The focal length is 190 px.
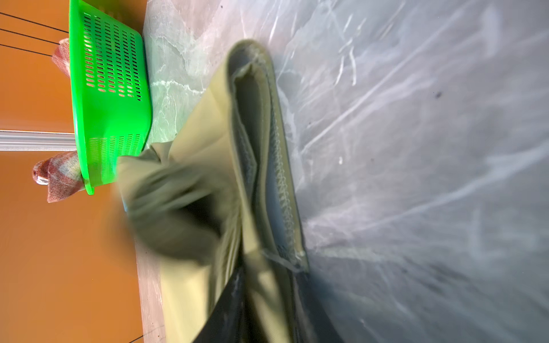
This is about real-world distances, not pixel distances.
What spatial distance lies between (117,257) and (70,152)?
1.354 feet

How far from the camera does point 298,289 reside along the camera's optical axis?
7.6 cm

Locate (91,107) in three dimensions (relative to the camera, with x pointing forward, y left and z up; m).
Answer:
(0.269, 0.246, 0.077)

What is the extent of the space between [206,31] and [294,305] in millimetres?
196

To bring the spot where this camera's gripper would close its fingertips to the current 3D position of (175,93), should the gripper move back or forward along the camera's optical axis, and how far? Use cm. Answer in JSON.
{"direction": "forward", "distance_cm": 14.1}

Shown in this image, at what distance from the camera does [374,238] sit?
69mm

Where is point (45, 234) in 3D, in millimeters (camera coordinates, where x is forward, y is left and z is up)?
(547, 633, -184)

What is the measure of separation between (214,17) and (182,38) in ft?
0.254

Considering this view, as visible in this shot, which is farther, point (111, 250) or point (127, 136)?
point (111, 250)

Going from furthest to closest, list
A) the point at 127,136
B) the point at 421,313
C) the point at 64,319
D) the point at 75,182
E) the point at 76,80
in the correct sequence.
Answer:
the point at 64,319 → the point at 75,182 → the point at 127,136 → the point at 76,80 → the point at 421,313

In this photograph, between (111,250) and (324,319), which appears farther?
(111,250)

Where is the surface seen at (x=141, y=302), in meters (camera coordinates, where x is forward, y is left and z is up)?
(0.547, 0.358, -0.364)

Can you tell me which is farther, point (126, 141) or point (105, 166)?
point (105, 166)

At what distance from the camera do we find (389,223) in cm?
6.5

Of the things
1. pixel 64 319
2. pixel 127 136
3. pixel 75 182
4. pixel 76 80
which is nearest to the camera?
pixel 76 80

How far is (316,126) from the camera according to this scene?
86 millimetres

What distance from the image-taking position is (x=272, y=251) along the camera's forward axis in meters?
0.097

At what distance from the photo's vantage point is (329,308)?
0.084 metres

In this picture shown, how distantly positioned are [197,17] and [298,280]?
214mm

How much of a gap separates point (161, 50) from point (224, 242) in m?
0.290

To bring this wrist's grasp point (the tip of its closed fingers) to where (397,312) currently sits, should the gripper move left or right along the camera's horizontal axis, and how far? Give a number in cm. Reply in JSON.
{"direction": "right", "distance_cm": 4.4}

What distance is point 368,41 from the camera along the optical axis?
0.224 ft

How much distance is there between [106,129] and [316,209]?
0.350 metres

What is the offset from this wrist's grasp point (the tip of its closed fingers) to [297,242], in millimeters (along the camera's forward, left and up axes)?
(1, -16, 15)

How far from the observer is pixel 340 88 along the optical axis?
77mm

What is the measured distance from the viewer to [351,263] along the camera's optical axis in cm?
7.6

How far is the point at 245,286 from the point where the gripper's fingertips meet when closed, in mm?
12
